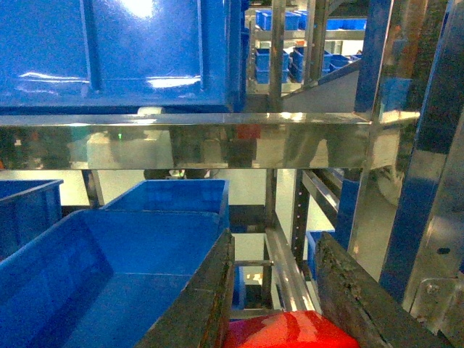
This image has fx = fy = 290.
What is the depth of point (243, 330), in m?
0.076
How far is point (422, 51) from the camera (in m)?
0.203
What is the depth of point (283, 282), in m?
0.669
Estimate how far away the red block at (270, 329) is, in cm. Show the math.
True span ≈ 2.9 cm
Opposite edges: (228, 329), (341, 329)
Apparent span = 341 − 228 = 113 px
Distance = focal length × true span ÷ apparent span = 290 × 2.9 ÷ 113 = 7.4 cm
